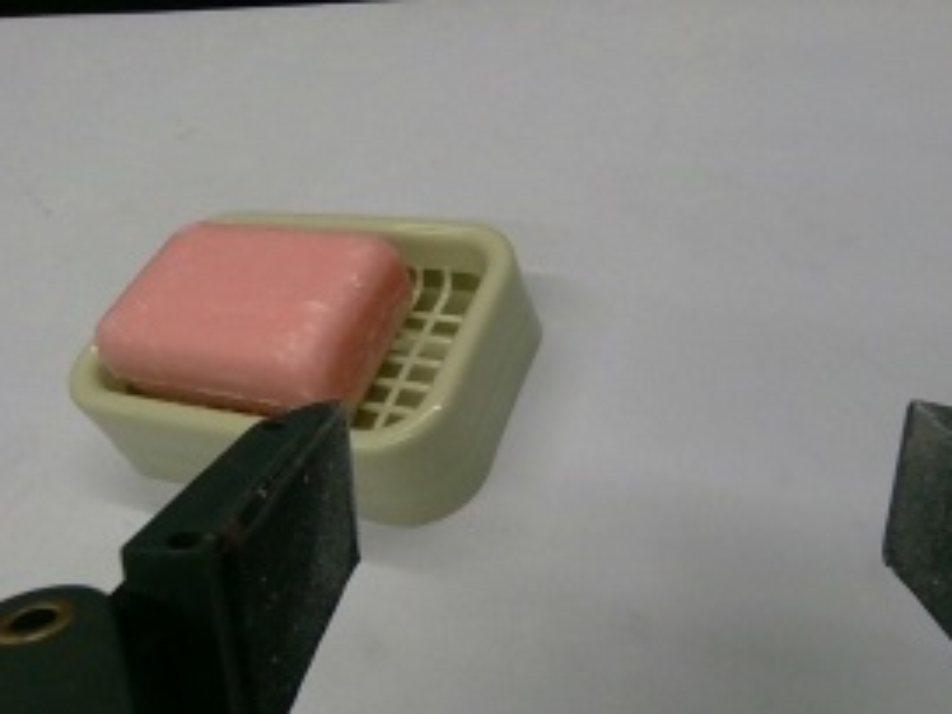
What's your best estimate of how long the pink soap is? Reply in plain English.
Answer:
close to 7.8 centimetres
